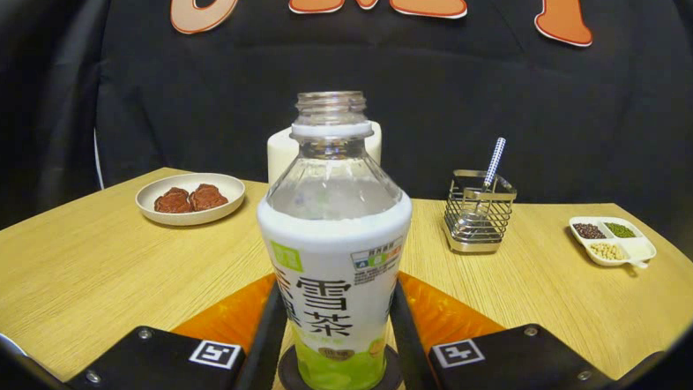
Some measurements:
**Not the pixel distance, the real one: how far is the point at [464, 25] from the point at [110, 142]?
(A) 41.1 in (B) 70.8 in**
A

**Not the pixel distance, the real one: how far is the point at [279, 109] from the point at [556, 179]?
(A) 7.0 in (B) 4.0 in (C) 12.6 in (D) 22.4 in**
D

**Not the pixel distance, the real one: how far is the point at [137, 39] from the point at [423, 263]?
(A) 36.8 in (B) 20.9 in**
A

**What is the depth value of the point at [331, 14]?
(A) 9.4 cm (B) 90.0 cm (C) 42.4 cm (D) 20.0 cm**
C

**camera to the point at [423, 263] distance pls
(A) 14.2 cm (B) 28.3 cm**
B

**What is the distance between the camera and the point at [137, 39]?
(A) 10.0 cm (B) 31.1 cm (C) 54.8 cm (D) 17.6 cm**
C

